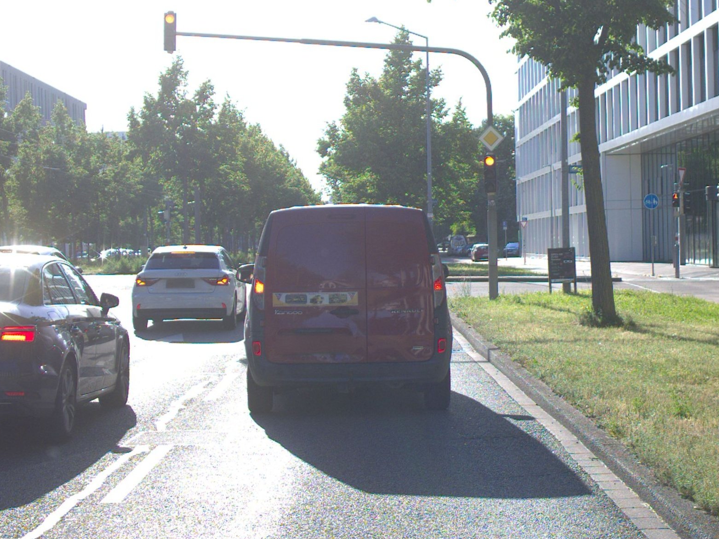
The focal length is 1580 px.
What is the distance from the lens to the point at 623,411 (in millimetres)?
12177

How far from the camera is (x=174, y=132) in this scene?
77713 millimetres

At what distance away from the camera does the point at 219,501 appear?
9154 mm

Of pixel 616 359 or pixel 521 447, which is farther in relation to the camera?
pixel 616 359

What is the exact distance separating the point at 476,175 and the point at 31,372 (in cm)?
6849

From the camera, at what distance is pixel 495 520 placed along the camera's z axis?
8453 mm

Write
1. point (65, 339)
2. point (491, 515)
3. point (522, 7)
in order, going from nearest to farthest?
1. point (491, 515)
2. point (65, 339)
3. point (522, 7)

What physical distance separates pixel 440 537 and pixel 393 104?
69.5m

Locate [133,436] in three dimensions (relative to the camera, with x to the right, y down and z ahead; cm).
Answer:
(-178, 131, 1244)

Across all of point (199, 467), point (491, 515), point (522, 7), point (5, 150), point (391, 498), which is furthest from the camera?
point (5, 150)

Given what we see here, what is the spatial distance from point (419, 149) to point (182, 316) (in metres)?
51.5

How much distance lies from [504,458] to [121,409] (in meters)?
4.30

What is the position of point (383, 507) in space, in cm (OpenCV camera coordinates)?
(13, 132, 878)

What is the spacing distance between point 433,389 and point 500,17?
509 inches

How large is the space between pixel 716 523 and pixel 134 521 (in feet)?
10.1

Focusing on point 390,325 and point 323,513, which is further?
point 390,325

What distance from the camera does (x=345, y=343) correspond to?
12773mm

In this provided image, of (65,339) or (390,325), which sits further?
(390,325)

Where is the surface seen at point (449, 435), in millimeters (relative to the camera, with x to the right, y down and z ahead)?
(695, 1268, 12088)

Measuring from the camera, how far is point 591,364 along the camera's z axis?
54.9 feet

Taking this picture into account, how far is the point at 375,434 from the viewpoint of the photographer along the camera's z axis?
1222 cm

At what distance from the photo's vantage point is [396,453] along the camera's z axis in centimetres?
1109

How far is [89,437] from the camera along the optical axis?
40.8ft
